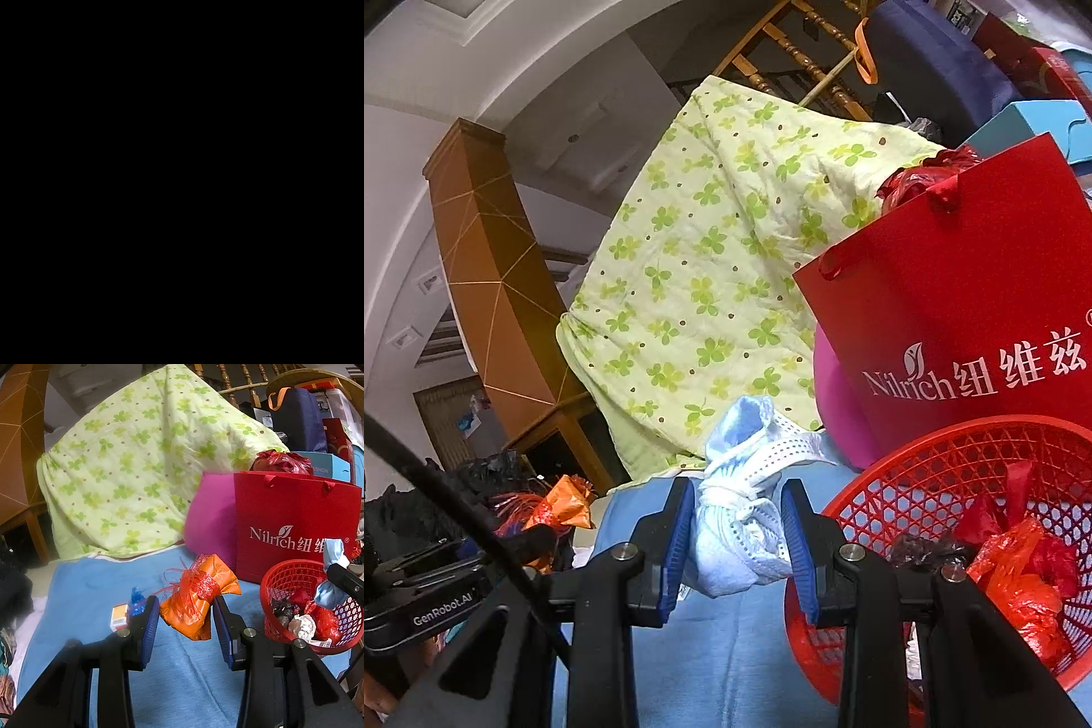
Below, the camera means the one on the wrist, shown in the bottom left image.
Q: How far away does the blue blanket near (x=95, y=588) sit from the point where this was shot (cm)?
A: ~63.1 centimetres
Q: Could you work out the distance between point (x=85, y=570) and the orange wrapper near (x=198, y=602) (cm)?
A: ~74.2 centimetres
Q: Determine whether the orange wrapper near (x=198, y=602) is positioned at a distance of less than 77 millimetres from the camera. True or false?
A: false
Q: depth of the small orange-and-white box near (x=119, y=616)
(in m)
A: ~0.409 metres
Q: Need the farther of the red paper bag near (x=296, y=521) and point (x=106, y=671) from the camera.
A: the red paper bag near (x=296, y=521)
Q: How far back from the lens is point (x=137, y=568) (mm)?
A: ~735 millimetres
